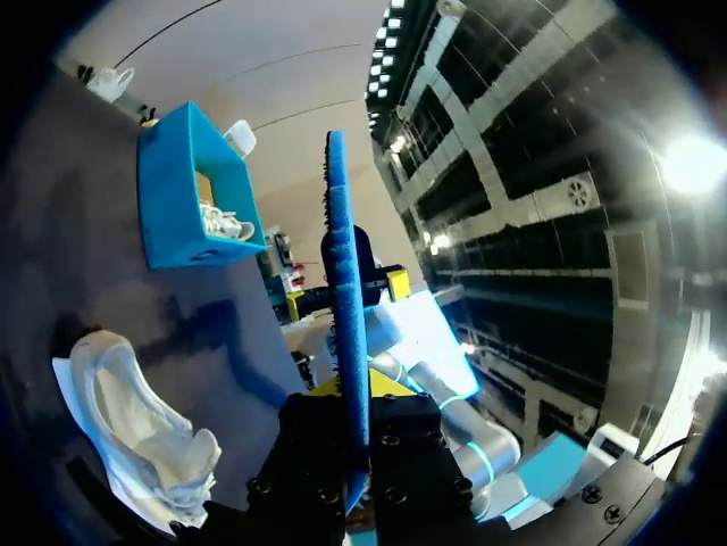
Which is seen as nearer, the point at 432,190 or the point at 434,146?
the point at 434,146

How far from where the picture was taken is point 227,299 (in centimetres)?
58.4

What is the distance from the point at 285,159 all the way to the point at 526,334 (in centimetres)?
603.4

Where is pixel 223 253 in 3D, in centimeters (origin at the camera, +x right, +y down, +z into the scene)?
(-29.8, -5.6, 45.8)

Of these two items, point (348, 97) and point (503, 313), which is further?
point (503, 313)

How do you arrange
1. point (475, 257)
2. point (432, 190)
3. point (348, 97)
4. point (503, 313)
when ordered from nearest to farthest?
point (348, 97), point (503, 313), point (475, 257), point (432, 190)

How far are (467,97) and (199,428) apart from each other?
19.786ft

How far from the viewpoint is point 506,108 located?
10.329 ft

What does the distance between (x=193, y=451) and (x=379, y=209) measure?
261.0cm

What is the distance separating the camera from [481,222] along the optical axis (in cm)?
518.3

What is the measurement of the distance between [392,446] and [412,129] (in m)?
7.46

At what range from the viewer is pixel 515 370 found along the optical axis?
5.27 m

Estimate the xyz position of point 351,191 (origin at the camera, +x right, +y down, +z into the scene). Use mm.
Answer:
(-104, -970, 2556)

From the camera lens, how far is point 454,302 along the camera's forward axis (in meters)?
6.91

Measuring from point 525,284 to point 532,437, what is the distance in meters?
4.92

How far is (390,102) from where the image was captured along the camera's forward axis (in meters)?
5.87

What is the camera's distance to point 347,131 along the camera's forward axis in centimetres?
223.8

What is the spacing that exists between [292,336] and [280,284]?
70.8 centimetres

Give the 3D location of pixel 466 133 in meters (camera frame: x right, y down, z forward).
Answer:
(2.387, -3.287, 4.342)

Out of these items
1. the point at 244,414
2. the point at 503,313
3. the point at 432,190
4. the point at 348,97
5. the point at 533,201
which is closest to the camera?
the point at 244,414

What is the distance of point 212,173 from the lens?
1.957 feet

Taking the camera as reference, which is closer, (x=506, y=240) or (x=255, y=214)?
(x=255, y=214)

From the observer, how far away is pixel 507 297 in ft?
16.87
